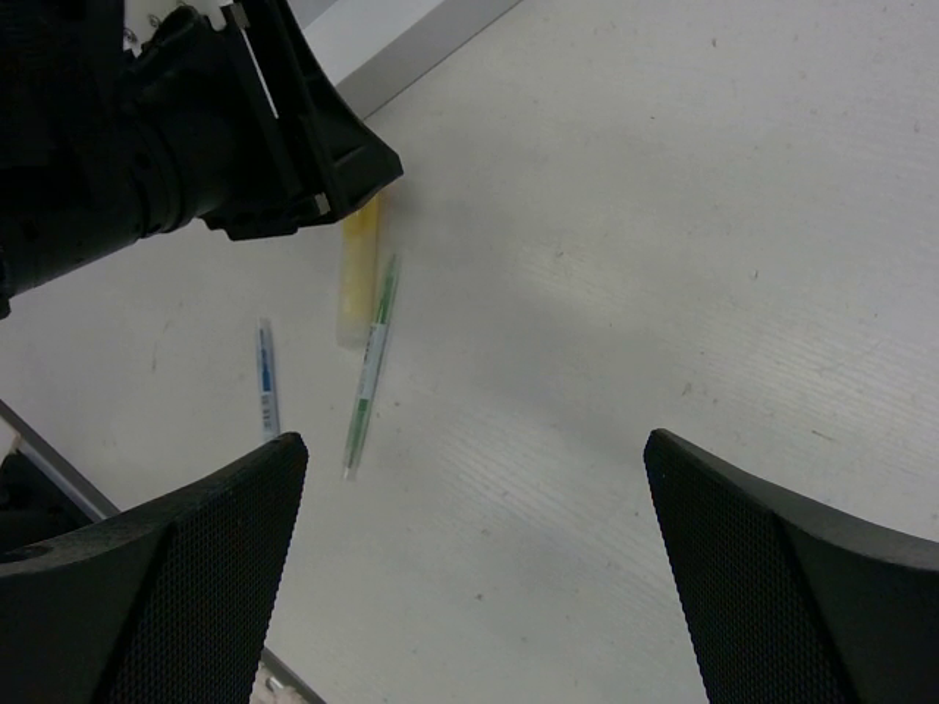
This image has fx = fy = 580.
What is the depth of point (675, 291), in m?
0.297
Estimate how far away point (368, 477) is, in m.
0.361
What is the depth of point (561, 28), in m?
0.341
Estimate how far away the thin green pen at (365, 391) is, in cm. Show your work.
Physical size ≈ 14.6 cm
Opposite edges: (347, 480), (395, 256)
Apparent size = √((395 − 347)² + (480 − 256)²) = 229 px
Depth = focal length × physical size ÷ apparent size = 580 × 14.6 ÷ 229 = 37.0 cm
